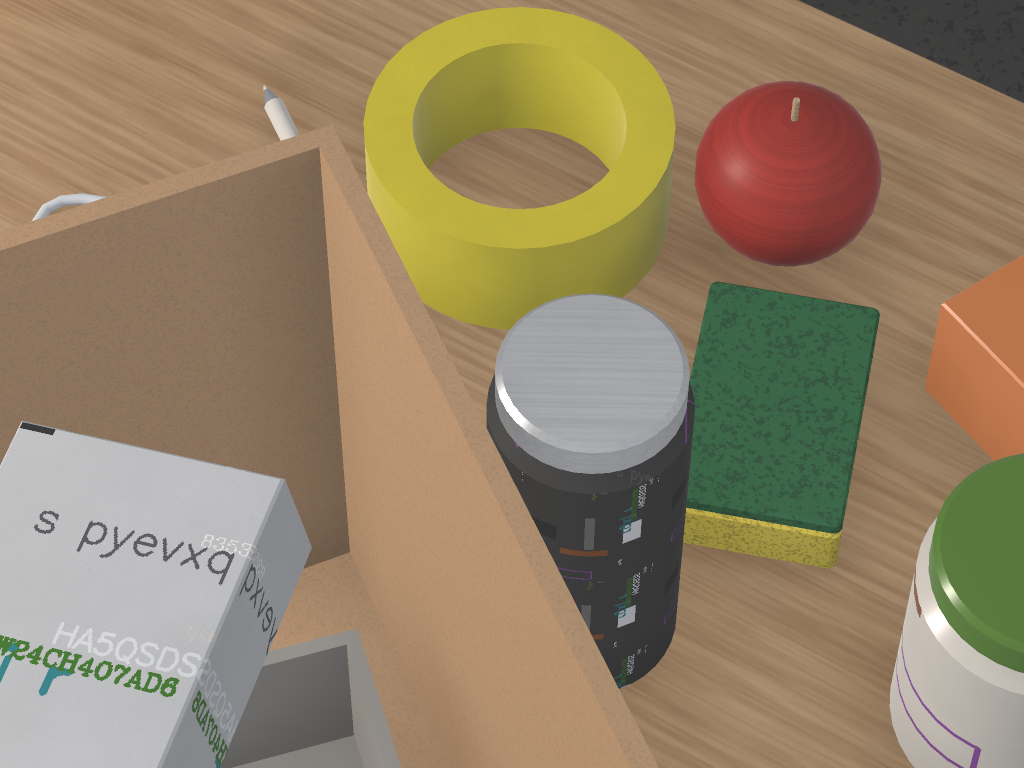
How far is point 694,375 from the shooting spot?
1.07m

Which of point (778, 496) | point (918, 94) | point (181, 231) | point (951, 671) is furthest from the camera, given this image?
point (918, 94)

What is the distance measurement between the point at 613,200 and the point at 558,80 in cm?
7.4

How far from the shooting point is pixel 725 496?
104.5 centimetres

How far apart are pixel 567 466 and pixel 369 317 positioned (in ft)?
0.25

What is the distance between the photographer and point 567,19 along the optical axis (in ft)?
3.74

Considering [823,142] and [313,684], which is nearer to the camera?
[313,684]

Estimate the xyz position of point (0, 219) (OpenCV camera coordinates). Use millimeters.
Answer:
(-187, -60, 1148)

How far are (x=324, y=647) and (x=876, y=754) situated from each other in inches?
7.42

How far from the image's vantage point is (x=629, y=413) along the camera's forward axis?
36.25 inches

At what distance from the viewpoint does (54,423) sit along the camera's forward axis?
93.7 cm

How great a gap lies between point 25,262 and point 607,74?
314 mm

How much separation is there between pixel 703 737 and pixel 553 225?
0.19 m

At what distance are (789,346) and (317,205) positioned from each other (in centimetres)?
23.5

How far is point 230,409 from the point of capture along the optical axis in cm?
96.8

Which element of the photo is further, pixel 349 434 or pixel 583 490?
pixel 349 434

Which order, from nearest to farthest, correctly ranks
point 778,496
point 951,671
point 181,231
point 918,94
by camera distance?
1. point 181,231
2. point 951,671
3. point 778,496
4. point 918,94

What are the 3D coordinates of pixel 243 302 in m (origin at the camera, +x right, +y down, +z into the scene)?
(-0.079, -0.024, 0.928)

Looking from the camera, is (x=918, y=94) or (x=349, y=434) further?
(x=918, y=94)

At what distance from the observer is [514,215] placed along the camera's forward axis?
108.9cm

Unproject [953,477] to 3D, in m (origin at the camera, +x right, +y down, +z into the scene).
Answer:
(0.153, 0.032, 1.085)

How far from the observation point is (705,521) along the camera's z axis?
1.05 m

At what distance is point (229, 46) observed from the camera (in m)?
1.20
